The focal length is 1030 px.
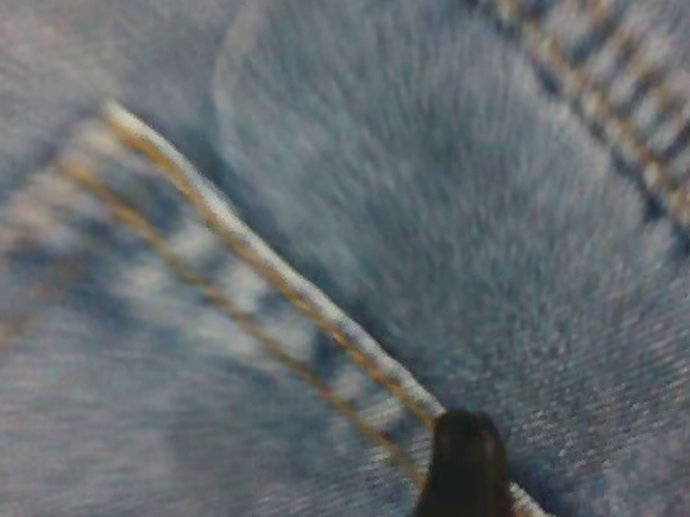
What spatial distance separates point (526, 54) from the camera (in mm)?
136

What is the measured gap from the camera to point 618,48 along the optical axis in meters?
0.136

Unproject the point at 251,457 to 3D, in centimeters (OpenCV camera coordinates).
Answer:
(-1.3, 2.8, 14.7)

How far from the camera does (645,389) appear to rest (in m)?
0.141

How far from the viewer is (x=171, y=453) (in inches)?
5.82

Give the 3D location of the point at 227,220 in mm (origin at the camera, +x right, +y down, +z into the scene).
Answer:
(-16, -5, 146)

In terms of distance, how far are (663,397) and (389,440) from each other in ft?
0.125

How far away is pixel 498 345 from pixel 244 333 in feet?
0.116

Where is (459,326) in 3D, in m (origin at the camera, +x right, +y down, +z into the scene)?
(0.016, 0.009, 0.142)

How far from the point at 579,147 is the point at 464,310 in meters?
0.027

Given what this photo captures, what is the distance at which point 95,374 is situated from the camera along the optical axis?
0.487 ft

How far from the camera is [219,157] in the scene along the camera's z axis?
0.480 ft

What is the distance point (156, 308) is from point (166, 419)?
0.016 metres

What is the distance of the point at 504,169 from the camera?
0.452 feet

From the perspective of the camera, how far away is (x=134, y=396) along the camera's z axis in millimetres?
148

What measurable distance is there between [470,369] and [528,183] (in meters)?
0.027

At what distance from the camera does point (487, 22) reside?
0.137m

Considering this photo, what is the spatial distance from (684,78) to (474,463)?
0.061m
